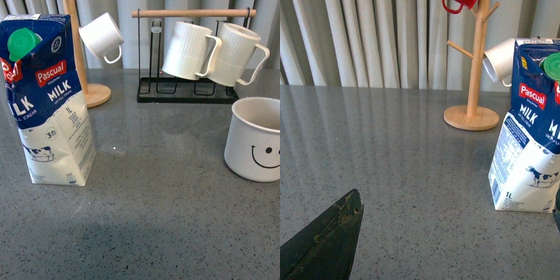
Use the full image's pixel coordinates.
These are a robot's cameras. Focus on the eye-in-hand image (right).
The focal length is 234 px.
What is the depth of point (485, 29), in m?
0.440
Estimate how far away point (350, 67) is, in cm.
72.0
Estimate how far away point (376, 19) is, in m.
0.646
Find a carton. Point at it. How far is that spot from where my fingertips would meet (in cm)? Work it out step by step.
Where the fingertips would meet: pixel (453, 192), depth ≈ 10.2 cm
Carton: pixel (533, 128), depth ≈ 24.6 cm
Ahead = object depth − fingertip depth = 24.6 − 10.2 = 14.4 cm
Right of the fingertips ≈ 9.6 cm
Down from the fingertips ≈ -3.8 cm
Total distance = √(ahead² + right² + down²) = √(14.4² + 9.6² + (-3.8)²) = 17.7 cm
